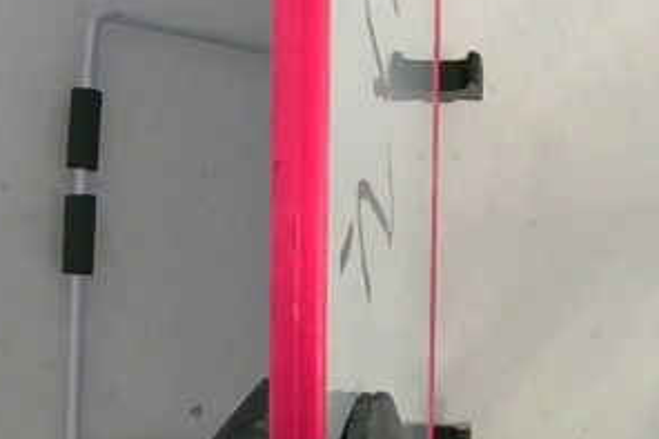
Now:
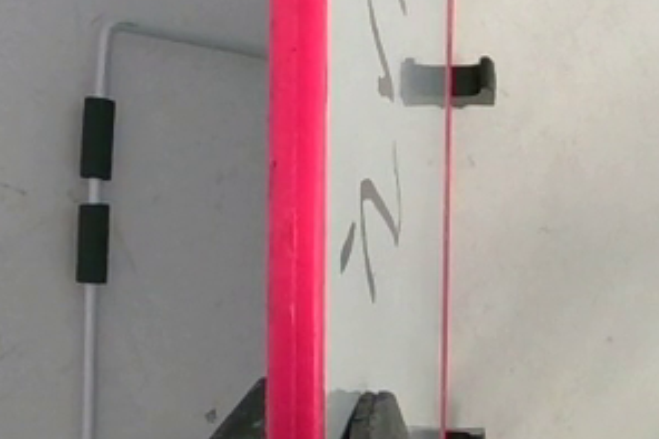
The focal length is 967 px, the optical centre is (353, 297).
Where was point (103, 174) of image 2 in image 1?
[90, 165]
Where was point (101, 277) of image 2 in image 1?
[87, 269]
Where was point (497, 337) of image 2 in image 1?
[484, 331]
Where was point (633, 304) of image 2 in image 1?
[620, 297]
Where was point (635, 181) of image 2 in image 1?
[622, 175]
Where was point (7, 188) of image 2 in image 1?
out of view
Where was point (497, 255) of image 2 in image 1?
[484, 249]
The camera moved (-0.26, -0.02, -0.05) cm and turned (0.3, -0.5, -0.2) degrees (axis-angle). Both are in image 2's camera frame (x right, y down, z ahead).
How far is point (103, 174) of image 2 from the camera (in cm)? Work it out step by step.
Match in image 1: (90, 165)
Lens distortion: small
With the camera's turn undone = (90, 165) rotated by (-0.3, 0.5, 0.2) degrees = (100, 170)
Disparity in y = 170 - 174 = -4 px, too small to triangulate
Depth ≈ 32.2 cm
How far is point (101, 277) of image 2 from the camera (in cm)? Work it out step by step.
Match in image 1: (87, 269)
Lens distortion: small
With the camera's turn undone = (87, 269) rotated by (-0.3, 0.5, 0.2) degrees = (96, 273)
Disparity in x = 96 - 101 = -5 px, too small to triangulate
Depth ≈ 32.2 cm
